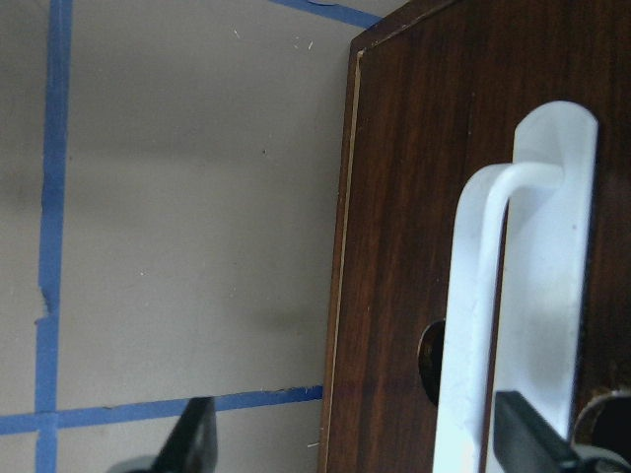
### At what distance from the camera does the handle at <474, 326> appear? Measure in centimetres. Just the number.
14.0

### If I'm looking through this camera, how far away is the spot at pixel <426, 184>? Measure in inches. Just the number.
8.6

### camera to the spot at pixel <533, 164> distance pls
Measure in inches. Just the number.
5.7

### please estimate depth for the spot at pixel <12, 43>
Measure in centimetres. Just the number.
21.8

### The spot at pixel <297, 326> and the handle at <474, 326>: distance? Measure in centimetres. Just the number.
17.0

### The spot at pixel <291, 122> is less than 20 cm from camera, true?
nope

